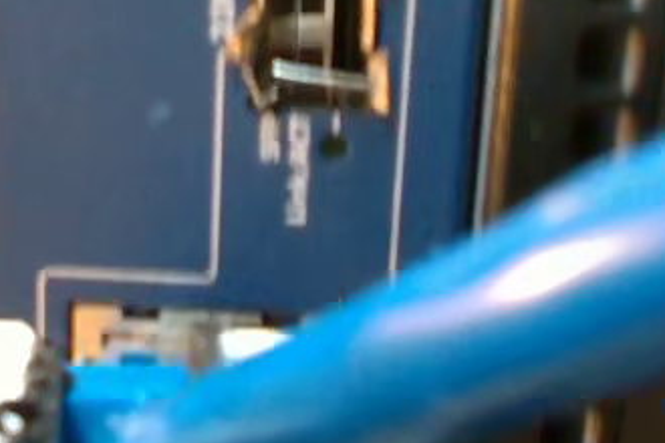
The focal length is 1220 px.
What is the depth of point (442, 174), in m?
0.102
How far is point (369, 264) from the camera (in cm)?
10.5
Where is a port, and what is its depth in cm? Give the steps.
Location: (303, 45)
Edges: (250, 6), (377, 4)
Size in pixels = √((377 − 250)² + (6 − 4)²) = 127 px
True size ≈ 1.0 cm
Distance from the camera = focal length × true size / size in pixels = 1220 × 1.0 / 127 = 9.6 cm
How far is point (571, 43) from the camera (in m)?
0.089
